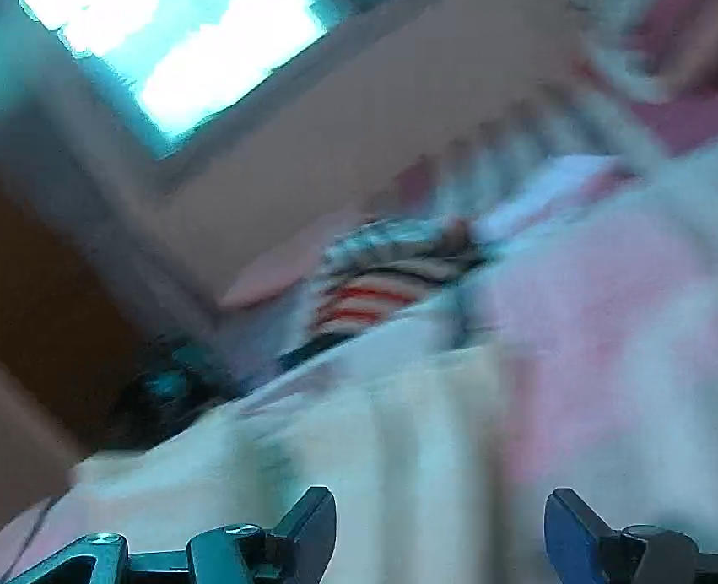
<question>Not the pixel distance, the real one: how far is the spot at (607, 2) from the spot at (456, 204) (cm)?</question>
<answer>59</answer>
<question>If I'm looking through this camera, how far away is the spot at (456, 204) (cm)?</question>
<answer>140</answer>
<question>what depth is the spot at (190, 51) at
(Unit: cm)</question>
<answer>201</answer>
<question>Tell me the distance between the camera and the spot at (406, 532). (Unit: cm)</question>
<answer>26</answer>
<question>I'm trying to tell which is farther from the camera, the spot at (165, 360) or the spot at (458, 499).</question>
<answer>spot at (165, 360)</answer>
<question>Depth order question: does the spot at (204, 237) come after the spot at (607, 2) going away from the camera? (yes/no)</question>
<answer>yes</answer>
